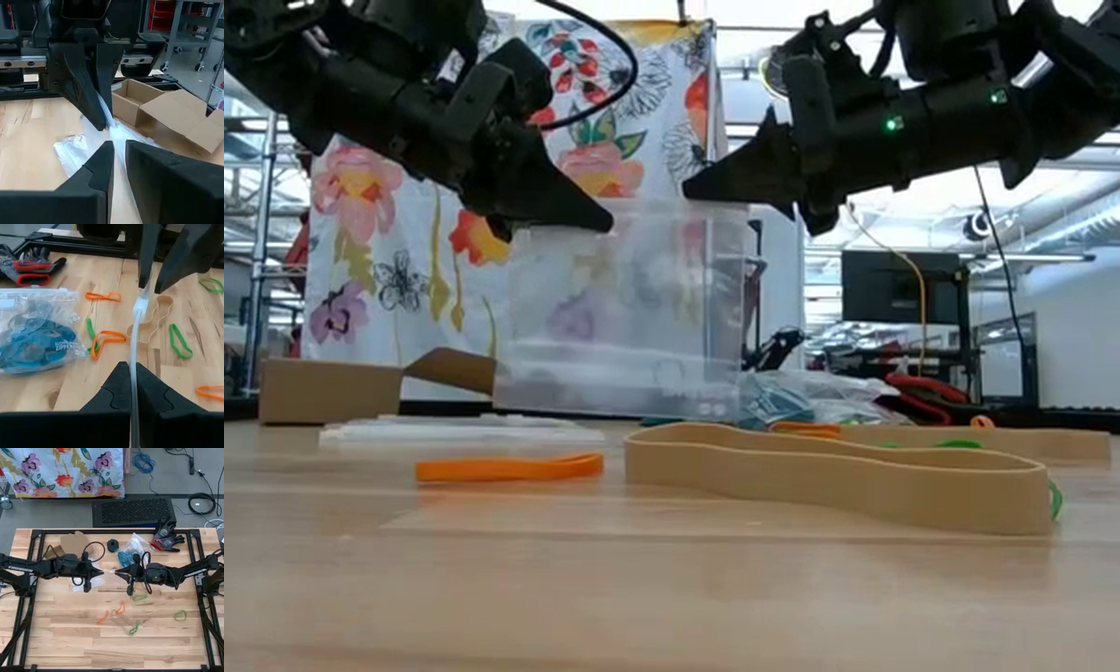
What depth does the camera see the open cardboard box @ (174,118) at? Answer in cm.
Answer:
38.6
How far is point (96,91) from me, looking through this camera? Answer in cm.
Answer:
17.4
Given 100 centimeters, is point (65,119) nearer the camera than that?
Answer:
Yes.
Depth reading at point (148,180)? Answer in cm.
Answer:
7.2
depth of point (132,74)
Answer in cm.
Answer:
25.1
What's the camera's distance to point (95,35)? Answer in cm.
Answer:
19.5
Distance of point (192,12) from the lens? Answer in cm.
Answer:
359.1
